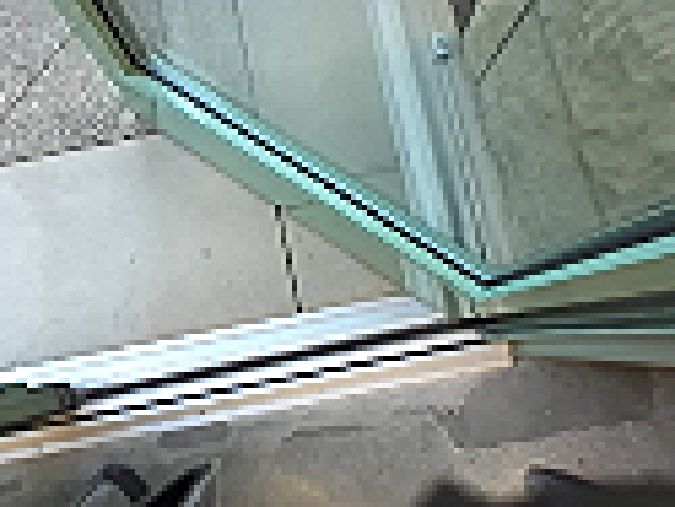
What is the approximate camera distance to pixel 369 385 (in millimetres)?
976

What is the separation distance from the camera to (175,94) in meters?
0.877

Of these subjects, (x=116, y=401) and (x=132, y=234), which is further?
(x=132, y=234)

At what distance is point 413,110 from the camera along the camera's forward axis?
3.158ft

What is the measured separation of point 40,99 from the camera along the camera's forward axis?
45.73 inches

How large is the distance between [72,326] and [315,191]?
637mm

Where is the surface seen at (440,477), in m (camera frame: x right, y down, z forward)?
(0.189, 0.417, 0.917)

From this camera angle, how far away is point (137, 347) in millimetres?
1016

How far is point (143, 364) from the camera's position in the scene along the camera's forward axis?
3.238ft

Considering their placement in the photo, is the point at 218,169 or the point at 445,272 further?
the point at 218,169

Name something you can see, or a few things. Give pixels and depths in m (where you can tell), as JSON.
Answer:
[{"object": "glass door", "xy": [310, 186]}, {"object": "metal sill", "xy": [299, 337], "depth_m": 0.983}]

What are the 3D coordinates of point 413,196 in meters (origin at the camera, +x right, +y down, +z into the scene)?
(0.140, -0.106, 0.921)

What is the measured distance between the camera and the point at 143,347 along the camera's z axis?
1.014 m

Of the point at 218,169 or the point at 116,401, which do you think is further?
the point at 218,169

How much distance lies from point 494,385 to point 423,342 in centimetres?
19.0

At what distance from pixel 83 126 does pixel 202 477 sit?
1.207 meters

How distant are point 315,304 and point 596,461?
0.609 metres

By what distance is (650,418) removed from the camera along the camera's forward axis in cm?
97.0
